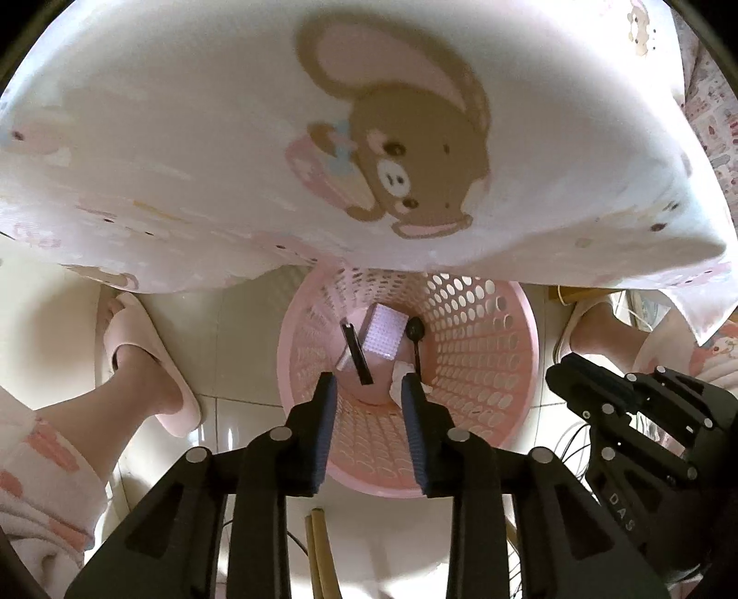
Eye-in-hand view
Find the depth of the spot at pixel (594, 301).
(1) 24.0 cm (2) 157.8 cm (3) 84.3 cm (4) 45.0 cm
=> 4
Of the spot at pixel (358, 286) and the spot at pixel (279, 309), which lies nearer to the camera?
(1) the spot at pixel (358, 286) (2) the spot at pixel (279, 309)
=> 1
How far from the camera would you say the spot at pixel (293, 532) is?
(1) 37.3 cm (2) 76.2 cm
=> 1
Report the depth value at the spot at pixel (233, 355).
(1) 81.6 cm (2) 328.3 cm (3) 40.7 cm (4) 163.6 cm
=> 3
